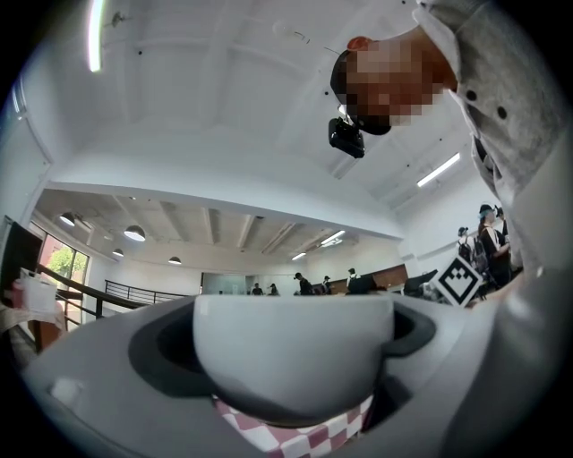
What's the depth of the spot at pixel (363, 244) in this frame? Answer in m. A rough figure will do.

5.3 meters

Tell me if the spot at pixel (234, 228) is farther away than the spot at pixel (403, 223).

yes

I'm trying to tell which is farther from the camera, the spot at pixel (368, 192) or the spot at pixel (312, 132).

the spot at pixel (368, 192)

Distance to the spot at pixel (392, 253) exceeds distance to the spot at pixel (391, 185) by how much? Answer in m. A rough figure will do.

0.9 meters

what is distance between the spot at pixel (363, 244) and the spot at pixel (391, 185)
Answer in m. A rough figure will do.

2.8 meters

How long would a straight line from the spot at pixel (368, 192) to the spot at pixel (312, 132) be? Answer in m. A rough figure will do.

2.4 meters

